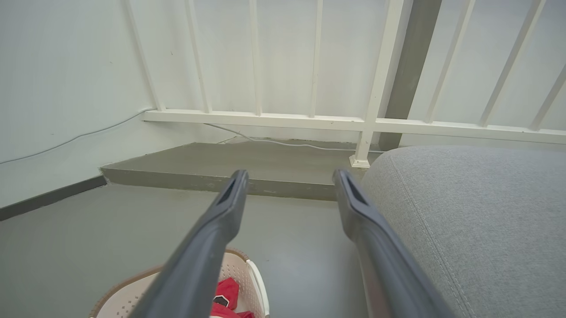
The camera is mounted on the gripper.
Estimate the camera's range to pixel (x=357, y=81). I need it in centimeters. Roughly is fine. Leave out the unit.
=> 96
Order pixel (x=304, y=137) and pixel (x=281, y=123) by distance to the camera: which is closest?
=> pixel (x=281, y=123)
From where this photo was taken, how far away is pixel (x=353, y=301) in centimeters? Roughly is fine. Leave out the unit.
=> 50
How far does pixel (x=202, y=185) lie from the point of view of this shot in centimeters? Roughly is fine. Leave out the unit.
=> 83
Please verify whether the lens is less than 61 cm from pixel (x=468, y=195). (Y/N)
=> Y.
